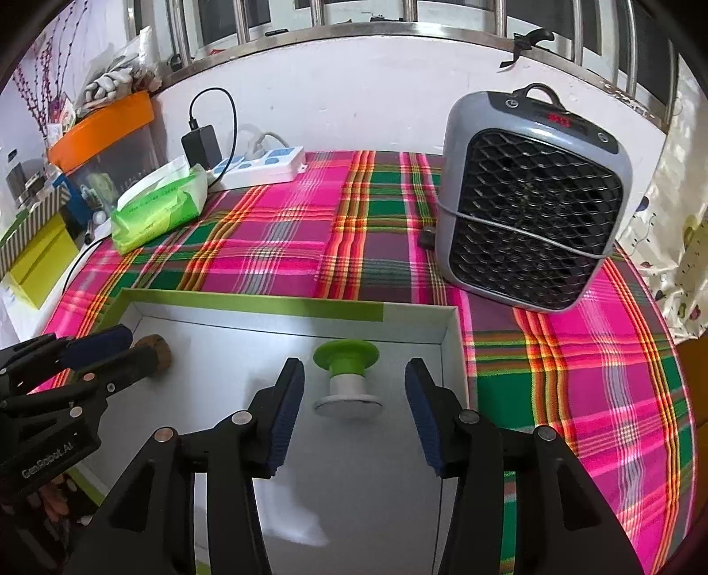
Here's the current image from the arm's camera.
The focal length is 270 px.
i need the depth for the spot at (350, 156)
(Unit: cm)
That's 36.4 cm.
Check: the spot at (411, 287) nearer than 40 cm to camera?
Yes
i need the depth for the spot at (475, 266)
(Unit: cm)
Somewhere near 15.1 cm.
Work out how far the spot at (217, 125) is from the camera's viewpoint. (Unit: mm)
Somewhere near 396 mm.
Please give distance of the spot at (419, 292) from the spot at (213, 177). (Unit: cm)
Close to 31.2 cm.
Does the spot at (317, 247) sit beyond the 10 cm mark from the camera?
Yes
